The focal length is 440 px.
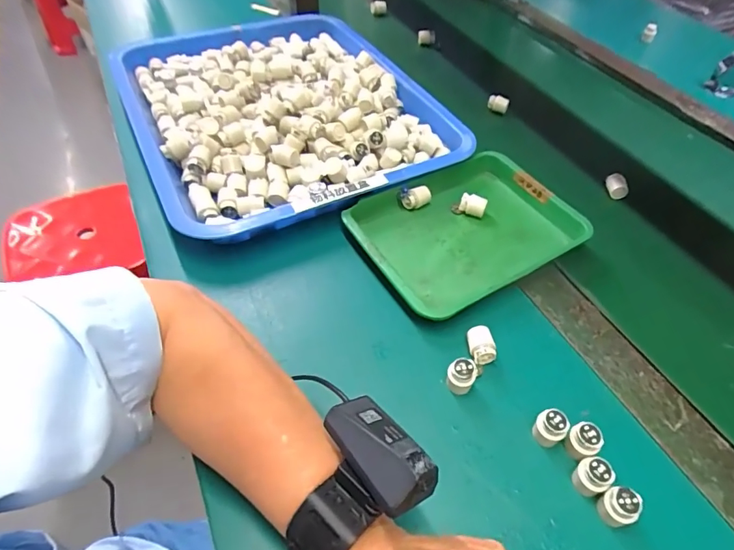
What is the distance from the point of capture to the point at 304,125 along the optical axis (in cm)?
50.2

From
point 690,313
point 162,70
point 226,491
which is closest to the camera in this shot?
point 226,491

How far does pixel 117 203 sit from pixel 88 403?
0.84m

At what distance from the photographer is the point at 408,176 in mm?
467

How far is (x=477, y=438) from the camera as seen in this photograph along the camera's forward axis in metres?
0.32

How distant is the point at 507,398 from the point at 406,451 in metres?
0.14

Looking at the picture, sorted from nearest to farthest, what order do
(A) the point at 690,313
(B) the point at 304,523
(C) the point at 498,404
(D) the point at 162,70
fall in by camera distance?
(B) the point at 304,523 → (C) the point at 498,404 → (A) the point at 690,313 → (D) the point at 162,70

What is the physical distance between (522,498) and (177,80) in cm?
64.2

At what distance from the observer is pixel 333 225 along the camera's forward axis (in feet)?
1.54

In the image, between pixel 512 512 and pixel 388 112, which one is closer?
pixel 512 512

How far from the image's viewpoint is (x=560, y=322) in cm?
38.4

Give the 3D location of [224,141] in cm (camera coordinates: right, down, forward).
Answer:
(-15.5, -14.7, 50.0)

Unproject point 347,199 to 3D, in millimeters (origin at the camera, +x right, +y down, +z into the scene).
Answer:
(-18, -77, 448)

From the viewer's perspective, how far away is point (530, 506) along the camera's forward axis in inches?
11.50

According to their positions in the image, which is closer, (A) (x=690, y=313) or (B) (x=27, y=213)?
(A) (x=690, y=313)

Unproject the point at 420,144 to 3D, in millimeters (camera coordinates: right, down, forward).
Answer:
(63, -153, 513)

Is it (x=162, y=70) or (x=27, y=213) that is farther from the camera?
(x=27, y=213)

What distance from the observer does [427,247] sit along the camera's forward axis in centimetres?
43.9

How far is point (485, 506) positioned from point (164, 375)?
0.23 metres

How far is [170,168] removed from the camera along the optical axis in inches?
19.55

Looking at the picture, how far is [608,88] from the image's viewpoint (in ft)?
2.40

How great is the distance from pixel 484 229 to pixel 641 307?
171mm

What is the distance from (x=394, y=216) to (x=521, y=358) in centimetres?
20.2
